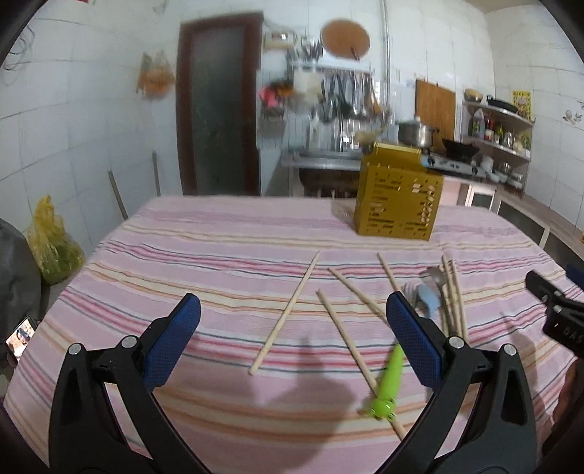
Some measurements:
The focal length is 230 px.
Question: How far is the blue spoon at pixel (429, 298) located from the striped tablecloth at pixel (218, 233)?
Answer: Somewhere around 13.4 inches.

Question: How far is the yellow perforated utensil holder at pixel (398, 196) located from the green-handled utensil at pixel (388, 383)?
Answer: Somewhere around 11.9 inches.

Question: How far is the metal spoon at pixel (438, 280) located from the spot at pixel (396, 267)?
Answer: Somewhere around 2.7 inches.

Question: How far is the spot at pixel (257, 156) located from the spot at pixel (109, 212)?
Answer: Somewhere around 43.5 inches.

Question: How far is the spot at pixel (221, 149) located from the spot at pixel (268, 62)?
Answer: Somewhere around 29.4 inches.

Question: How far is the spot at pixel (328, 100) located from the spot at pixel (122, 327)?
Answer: Somewhere around 61.7 inches.

